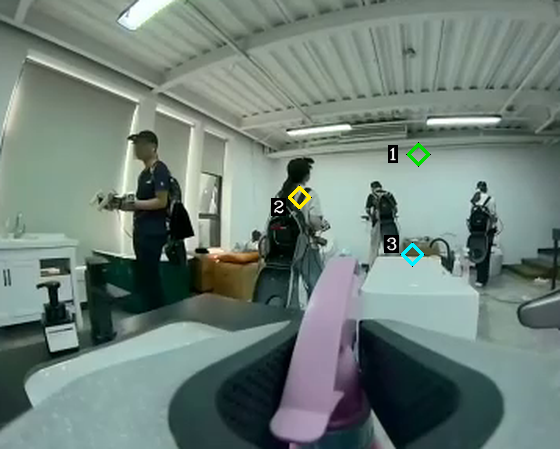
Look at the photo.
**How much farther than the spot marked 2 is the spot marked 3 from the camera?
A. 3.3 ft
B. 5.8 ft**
B

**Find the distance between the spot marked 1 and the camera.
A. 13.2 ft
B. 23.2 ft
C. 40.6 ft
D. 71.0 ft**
A

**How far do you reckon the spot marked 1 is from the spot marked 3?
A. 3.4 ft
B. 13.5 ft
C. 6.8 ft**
C

